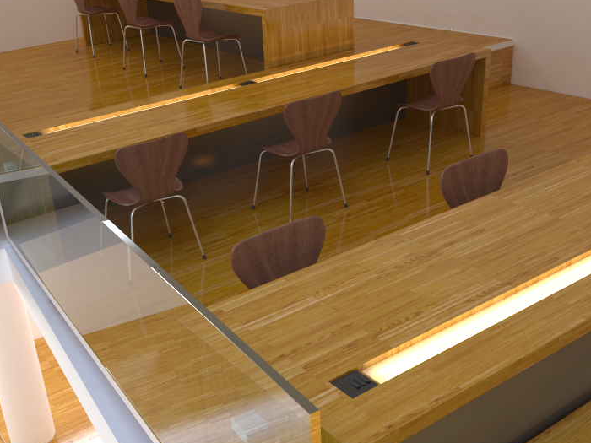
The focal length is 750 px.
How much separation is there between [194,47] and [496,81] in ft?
8.96

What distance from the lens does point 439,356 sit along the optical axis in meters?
1.96

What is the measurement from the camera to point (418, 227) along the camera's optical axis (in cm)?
269

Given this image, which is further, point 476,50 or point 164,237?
point 476,50

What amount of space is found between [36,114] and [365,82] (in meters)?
2.34

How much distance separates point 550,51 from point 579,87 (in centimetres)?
39

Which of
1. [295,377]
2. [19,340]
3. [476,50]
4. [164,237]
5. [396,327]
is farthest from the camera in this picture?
[19,340]

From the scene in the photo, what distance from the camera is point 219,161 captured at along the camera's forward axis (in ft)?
16.4

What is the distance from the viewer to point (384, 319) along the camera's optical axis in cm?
214

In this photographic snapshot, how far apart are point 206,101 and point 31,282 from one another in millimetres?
1437

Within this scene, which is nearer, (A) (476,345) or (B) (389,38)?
(A) (476,345)

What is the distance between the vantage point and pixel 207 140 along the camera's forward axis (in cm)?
488

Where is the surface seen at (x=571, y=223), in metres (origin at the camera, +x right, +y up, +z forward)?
(0.95, -0.01, 2.66)

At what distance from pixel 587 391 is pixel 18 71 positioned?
18.9 feet

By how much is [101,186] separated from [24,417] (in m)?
3.27

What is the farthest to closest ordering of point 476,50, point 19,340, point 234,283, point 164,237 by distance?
point 19,340
point 476,50
point 164,237
point 234,283

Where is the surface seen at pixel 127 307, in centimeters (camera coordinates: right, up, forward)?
(-56, -29, 246)

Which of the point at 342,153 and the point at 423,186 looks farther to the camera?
the point at 342,153

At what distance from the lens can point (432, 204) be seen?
4378 millimetres

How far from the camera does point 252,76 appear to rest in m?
4.90

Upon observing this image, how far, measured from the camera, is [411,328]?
209cm

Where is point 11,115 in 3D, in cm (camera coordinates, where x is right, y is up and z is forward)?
(-202, 76, 525)

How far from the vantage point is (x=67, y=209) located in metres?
2.83
